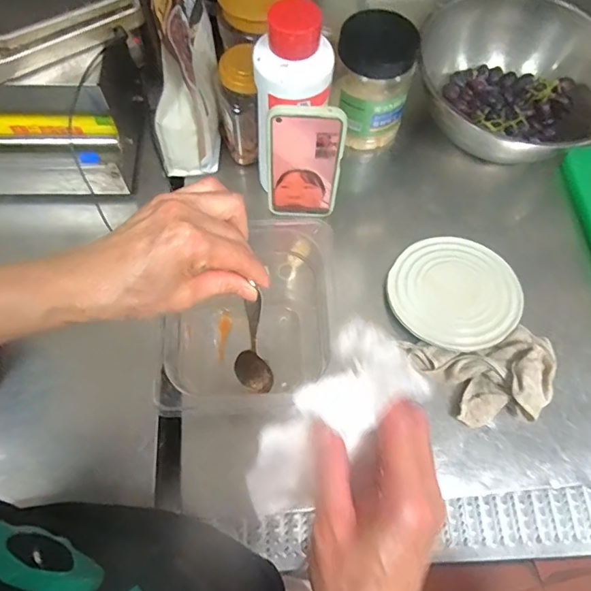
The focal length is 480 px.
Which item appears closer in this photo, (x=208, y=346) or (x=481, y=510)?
(x=208, y=346)

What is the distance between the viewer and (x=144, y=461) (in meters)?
0.506

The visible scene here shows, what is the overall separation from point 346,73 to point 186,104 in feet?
0.674

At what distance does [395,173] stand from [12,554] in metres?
0.618

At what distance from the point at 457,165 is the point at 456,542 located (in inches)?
36.63

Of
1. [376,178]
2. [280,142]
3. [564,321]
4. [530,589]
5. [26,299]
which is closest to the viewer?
[26,299]

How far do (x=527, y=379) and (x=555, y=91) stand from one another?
0.413 metres

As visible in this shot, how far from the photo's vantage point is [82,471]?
499mm

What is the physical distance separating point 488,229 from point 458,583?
85.8cm

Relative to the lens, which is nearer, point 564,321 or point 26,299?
point 26,299

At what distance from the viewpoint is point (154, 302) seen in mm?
289

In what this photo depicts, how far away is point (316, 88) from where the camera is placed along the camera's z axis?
1.496 feet

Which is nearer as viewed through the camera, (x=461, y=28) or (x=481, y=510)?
(x=461, y=28)

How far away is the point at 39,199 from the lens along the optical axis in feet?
1.966

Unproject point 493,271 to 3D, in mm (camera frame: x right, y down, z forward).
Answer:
(230, -28, 559)

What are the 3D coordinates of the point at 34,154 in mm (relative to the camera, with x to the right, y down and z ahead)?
(-312, -168, 576)

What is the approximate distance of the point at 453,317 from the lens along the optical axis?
543 millimetres

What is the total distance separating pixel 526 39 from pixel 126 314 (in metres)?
0.664

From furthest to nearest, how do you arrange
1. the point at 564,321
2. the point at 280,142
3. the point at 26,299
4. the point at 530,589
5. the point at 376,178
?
the point at 530,589
the point at 376,178
the point at 564,321
the point at 280,142
the point at 26,299

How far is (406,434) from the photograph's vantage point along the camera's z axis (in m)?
0.251

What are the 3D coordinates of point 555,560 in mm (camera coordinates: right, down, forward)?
(622, 635, 1154)

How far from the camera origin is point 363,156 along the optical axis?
0.662 metres

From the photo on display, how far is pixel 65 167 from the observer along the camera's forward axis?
57.0 centimetres
